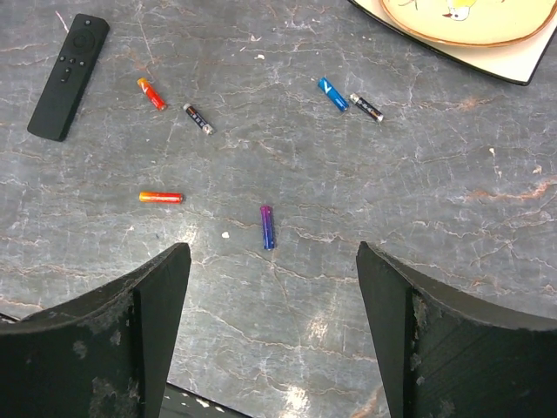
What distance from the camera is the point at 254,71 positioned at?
1.234ft

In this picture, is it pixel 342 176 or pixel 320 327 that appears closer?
pixel 320 327

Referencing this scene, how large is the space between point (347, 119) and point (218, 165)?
0.477ft

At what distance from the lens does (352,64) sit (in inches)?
14.67

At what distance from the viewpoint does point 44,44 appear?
39.4 centimetres

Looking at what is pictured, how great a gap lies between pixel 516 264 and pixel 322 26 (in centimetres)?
32.2

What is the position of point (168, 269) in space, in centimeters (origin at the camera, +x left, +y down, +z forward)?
(3.9, 2.2, 12.2)

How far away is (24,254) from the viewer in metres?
0.349

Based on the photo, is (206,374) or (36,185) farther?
(36,185)

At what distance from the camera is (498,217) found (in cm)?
33.6

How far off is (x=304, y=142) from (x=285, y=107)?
0.044 metres

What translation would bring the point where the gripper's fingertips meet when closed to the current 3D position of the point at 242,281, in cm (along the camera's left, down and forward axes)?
(3.2, 5.3, 18.5)

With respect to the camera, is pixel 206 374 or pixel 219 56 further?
pixel 219 56

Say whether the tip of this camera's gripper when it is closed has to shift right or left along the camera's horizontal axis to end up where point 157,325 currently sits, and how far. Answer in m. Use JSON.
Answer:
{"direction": "left", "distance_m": 0.036}

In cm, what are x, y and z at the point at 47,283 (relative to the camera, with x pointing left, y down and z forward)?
(23.4, 7.5, 34.2)

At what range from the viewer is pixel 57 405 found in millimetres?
62

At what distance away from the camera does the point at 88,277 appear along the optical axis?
13.46 inches

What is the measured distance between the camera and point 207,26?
1.278 ft

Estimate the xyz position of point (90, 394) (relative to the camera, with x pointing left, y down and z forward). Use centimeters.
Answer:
(3.9, 3.9, 7.0)

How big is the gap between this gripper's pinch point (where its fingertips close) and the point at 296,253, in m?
0.191

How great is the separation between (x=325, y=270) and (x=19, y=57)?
0.425 metres

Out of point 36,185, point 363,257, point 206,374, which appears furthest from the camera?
point 36,185

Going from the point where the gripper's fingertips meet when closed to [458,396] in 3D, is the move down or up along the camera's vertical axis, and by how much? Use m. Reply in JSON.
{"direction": "down", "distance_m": 0.022}

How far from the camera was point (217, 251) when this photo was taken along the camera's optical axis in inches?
13.43

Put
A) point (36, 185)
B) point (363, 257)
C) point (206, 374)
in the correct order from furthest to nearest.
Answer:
1. point (36, 185)
2. point (206, 374)
3. point (363, 257)

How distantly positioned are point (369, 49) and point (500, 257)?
0.257 meters

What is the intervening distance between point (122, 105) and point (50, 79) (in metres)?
0.086
